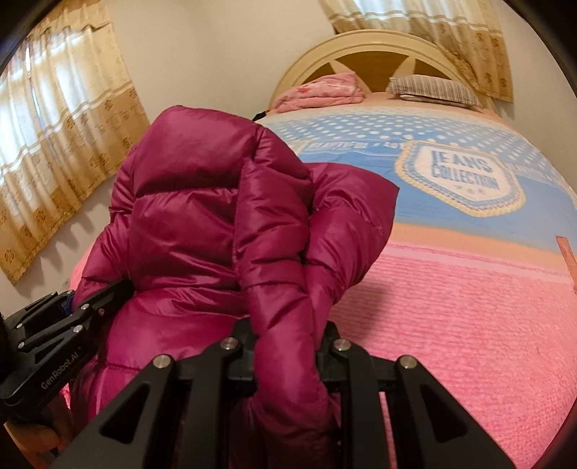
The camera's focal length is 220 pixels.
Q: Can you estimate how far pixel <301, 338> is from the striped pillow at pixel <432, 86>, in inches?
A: 59.2 inches.
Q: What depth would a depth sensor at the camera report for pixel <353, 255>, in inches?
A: 4.1 inches.
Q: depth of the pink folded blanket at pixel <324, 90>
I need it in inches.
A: 42.5 inches.
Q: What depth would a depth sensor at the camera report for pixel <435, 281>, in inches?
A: 8.0 inches.
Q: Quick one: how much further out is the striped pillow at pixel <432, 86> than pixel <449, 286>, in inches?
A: 24.5 inches.
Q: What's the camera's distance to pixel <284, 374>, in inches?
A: 2.4 inches.
